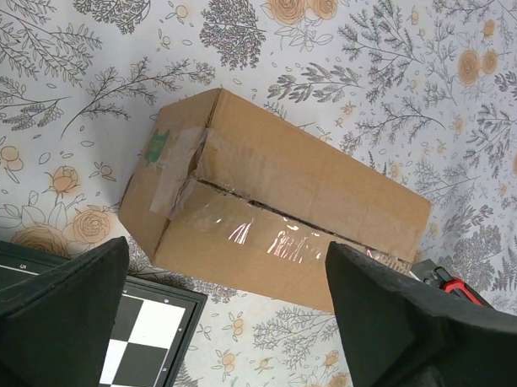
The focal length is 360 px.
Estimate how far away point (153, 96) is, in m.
0.280
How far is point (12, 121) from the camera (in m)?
0.243
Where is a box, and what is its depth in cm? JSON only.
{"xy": [246, 193], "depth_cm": 18.5}
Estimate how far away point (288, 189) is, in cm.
19.8
